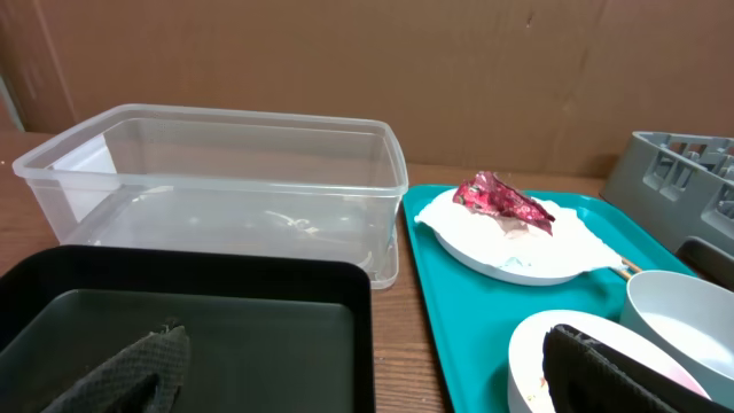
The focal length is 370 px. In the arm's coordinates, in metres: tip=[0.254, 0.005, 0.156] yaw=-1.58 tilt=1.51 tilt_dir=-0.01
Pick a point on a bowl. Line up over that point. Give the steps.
Bowl: at (688, 316)
Going straight down, the gripper lands: below the picture
Error right in the picture ≈ 0.302 m
Error up in the picture ≈ 0.173 m
Picture right, in the arm's axes = (cos(yaw), sin(yaw)) = (cos(-1.58), sin(-1.58)) = (-0.009, -1.000)
Picture up, in the arm's axes = (-sin(yaw), cos(yaw)) = (1.000, -0.009)
Move = error right * picture right + error up * picture up = 0.302 * (-0.009, -1.000) + 0.173 * (1.000, -0.009) = (0.170, -0.304) m
New position = tip + move = (0.254, 0.005) + (0.170, -0.304) = (0.424, -0.299) m
Distance to move = sqrt(0.170^2 + (-0.304)^2) = 0.348 m
Lined up before moving (within 0.02 m)? 0.348 >= 0.02, so no
